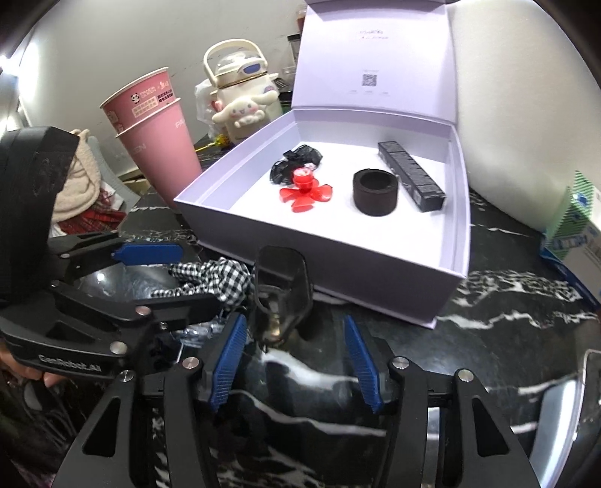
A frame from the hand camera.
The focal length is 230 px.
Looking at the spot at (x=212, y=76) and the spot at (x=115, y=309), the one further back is the spot at (x=212, y=76).
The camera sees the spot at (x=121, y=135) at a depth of 0.164 metres.
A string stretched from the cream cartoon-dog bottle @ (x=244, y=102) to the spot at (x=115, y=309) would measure 0.298 metres.
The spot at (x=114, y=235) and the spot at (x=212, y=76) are 0.265 metres apart.
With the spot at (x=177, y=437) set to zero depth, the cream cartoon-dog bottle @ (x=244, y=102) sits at 0.221 metres.
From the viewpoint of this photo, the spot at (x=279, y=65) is 0.415 metres away.
